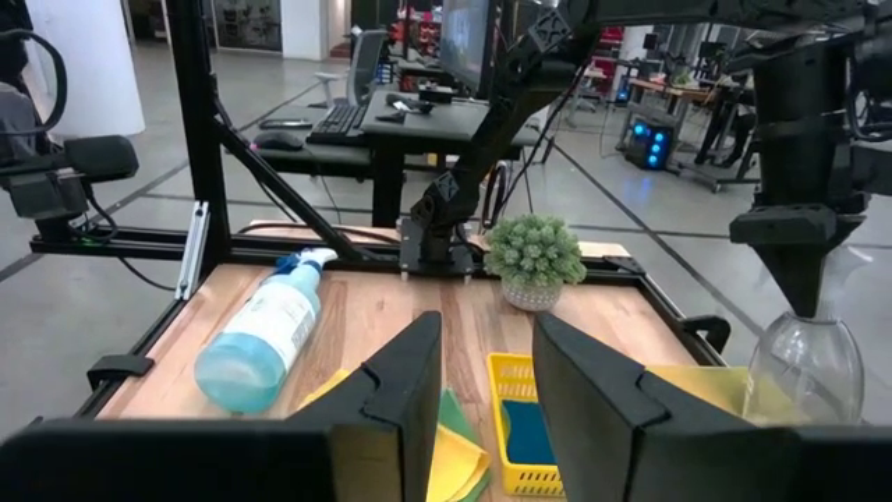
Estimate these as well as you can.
Carrying the green cloth @ (x=453, y=420) to the small white bottle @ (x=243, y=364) means a horizontal move to the left in the frame.
Measured against the small white bottle, the blue sponge falls to the right in the image.
